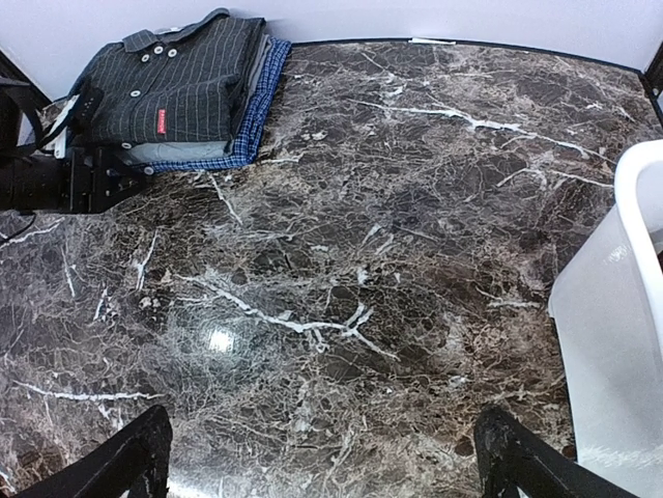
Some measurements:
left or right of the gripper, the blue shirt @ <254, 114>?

left

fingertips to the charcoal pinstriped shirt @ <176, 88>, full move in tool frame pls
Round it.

16 centimetres left, 10 centimetres up, 30 centimetres forward

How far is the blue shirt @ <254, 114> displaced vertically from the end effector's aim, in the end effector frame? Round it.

6 centimetres up

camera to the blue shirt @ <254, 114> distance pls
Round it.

37 centimetres

